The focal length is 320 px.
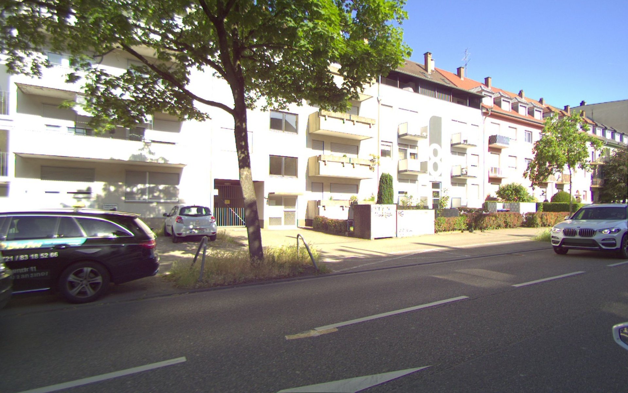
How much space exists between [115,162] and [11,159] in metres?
3.80

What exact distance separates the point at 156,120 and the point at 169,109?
31.2 feet

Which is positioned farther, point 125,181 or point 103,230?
point 125,181

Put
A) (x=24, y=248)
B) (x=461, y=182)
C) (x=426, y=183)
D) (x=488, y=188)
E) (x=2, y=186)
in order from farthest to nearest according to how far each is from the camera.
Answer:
(x=488, y=188) > (x=461, y=182) > (x=426, y=183) > (x=2, y=186) > (x=24, y=248)

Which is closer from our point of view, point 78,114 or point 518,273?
point 518,273

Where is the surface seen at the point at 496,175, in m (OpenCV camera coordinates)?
(18.46, -2.30, 32.99)

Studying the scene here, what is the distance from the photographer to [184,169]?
1747 centimetres

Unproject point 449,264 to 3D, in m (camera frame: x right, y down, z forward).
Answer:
(3.50, 1.66, 8.45)

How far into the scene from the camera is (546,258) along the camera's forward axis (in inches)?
361

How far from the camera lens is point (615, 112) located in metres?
53.9

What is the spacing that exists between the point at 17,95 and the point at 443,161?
93.4 feet

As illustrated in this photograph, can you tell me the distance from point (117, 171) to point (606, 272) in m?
18.7

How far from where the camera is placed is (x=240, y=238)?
1335 centimetres

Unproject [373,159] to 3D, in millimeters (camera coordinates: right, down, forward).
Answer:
(3867, -2572, 22053)

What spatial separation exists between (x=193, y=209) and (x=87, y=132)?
24.2ft

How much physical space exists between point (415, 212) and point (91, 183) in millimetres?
15922

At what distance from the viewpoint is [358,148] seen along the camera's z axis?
78.4 ft

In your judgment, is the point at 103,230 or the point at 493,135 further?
the point at 493,135

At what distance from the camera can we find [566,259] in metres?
8.81

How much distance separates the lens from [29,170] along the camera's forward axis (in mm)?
14206

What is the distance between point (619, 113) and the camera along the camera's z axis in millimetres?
53475

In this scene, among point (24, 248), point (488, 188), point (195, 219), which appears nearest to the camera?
point (24, 248)

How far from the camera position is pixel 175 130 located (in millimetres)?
17325
